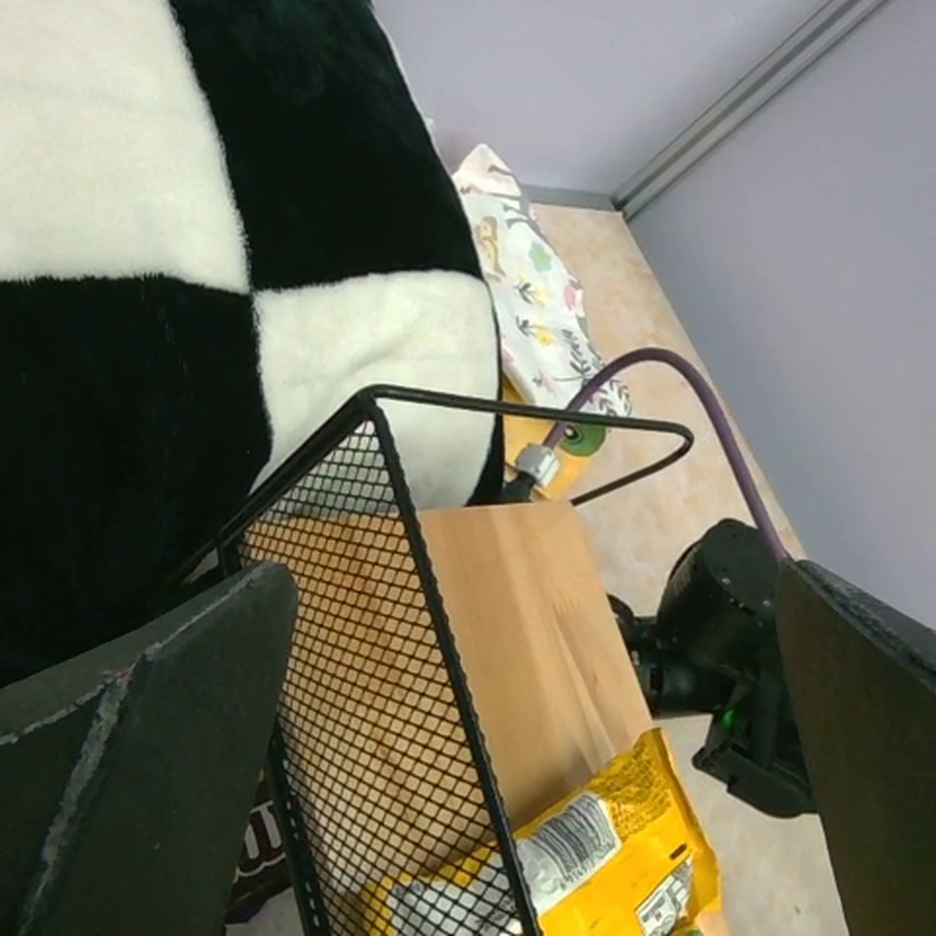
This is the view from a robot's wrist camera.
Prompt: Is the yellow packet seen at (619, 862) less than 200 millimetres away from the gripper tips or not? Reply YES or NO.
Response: YES

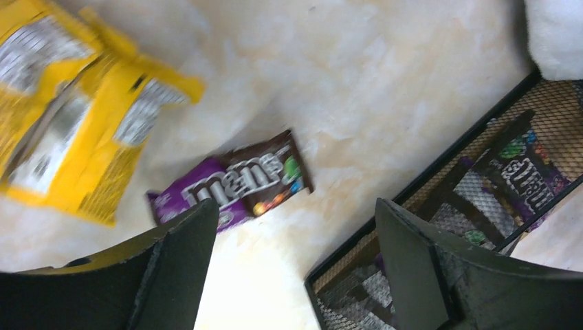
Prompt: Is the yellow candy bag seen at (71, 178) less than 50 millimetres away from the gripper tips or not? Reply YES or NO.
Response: NO

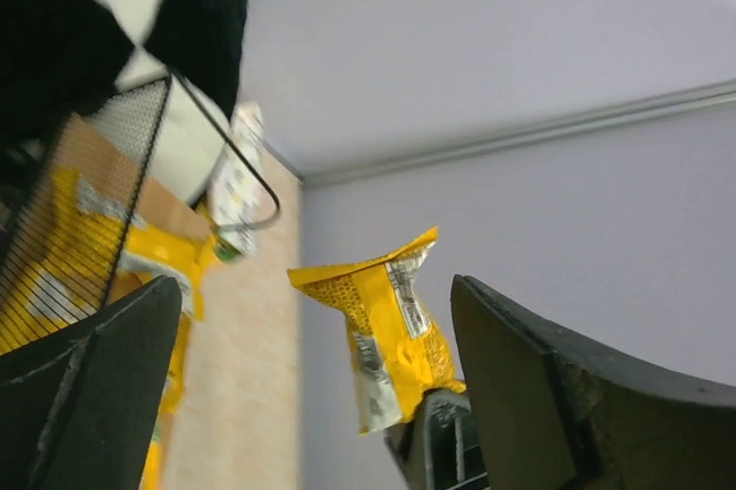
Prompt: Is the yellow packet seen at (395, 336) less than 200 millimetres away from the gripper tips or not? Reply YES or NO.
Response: YES

